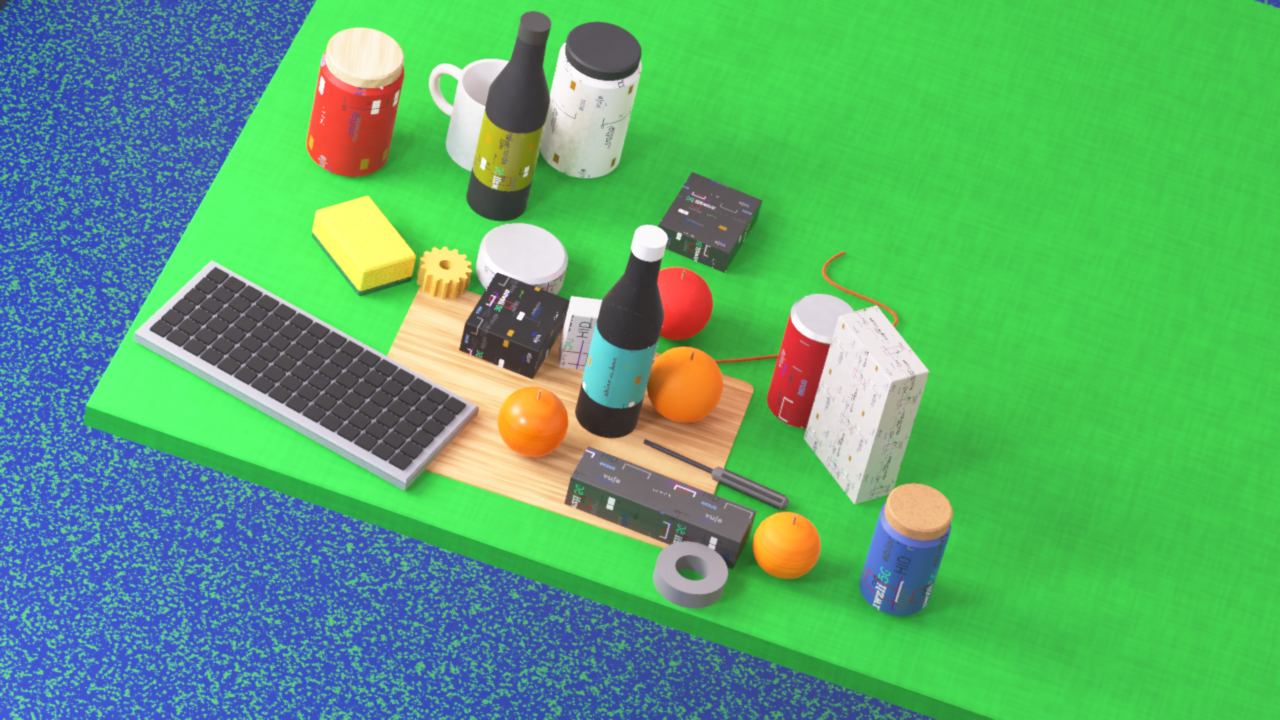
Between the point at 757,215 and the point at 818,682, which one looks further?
the point at 818,682

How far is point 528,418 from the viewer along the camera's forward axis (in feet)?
15.700

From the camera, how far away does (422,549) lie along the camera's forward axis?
5.838 metres

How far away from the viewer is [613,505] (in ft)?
15.647

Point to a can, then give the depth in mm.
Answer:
[523,256], 4974 mm

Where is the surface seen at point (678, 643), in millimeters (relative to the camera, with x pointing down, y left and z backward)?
(317, -43, -5805)

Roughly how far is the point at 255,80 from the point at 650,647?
99.8 centimetres

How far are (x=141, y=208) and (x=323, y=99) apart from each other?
1185mm

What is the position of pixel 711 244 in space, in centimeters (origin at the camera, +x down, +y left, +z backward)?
(-11.2, -6.9, -504.7)

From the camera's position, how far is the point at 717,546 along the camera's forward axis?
187.26 inches

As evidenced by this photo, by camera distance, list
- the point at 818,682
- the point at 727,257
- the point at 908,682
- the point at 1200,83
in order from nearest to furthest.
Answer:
the point at 908,682 → the point at 727,257 → the point at 1200,83 → the point at 818,682

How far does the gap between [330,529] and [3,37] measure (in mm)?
880

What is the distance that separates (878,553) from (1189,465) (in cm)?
41.1

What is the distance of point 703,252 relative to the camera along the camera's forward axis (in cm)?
505.6

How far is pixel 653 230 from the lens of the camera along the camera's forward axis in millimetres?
4736

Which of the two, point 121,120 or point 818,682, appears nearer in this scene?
point 818,682

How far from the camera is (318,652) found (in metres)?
5.696

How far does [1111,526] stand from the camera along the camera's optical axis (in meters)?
4.905
